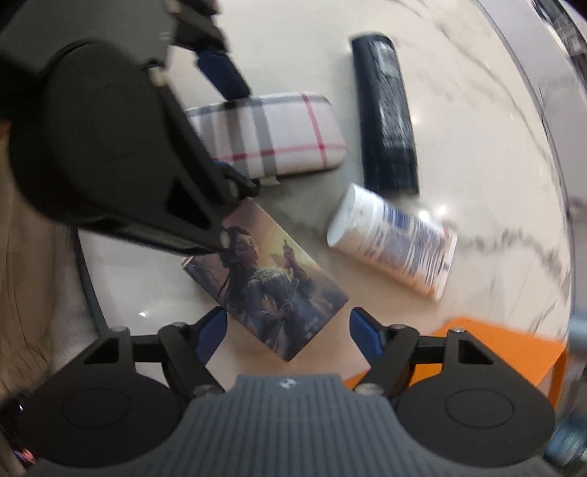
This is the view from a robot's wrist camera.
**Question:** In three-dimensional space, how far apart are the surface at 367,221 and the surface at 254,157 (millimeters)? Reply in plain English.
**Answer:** It comes to 76 mm.

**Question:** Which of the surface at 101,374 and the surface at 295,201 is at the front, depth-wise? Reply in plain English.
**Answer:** That would be the surface at 101,374.

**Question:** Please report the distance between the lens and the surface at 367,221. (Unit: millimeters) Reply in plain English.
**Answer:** It's about 160 mm away.

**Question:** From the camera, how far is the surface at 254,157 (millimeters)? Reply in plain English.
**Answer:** Roughly 148 mm from the viewpoint.

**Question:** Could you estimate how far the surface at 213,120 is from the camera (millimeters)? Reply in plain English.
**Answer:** 147 mm from the camera.

